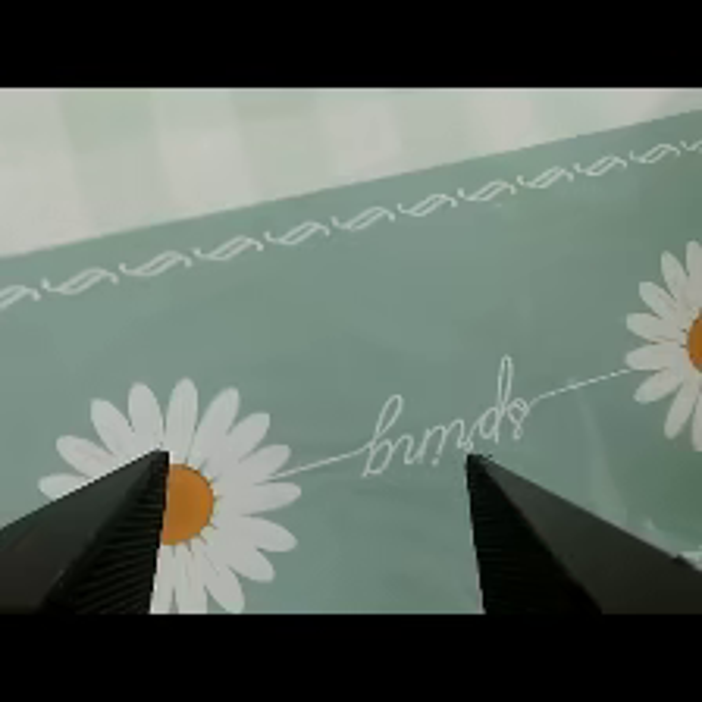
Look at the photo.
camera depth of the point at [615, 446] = 42 centimeters
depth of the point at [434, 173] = 39 centimeters
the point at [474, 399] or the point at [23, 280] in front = The point at [23, 280]
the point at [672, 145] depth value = 42 centimeters
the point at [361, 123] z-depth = 38 centimeters
